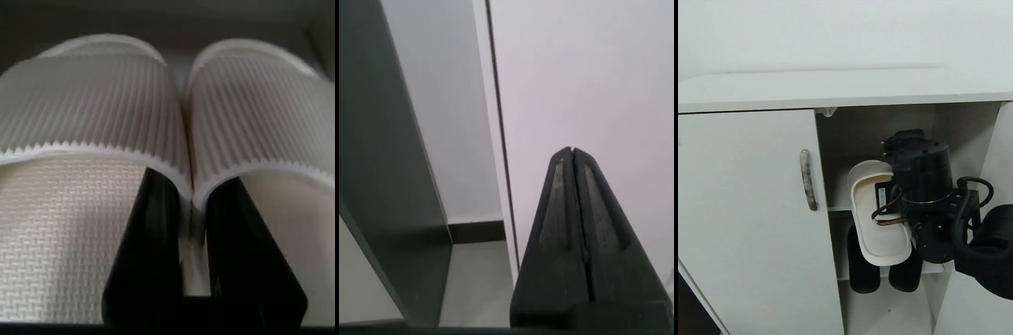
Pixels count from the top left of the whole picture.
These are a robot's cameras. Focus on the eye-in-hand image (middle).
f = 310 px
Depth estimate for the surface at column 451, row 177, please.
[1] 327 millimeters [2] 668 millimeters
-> [2]
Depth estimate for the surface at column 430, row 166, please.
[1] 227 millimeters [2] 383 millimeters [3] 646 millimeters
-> [3]
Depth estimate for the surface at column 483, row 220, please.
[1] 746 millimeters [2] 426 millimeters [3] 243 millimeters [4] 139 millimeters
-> [1]
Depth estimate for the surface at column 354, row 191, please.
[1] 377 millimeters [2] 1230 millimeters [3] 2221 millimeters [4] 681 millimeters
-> [1]
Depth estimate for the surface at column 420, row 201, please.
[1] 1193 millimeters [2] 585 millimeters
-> [2]
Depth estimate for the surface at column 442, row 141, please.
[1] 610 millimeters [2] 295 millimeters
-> [1]
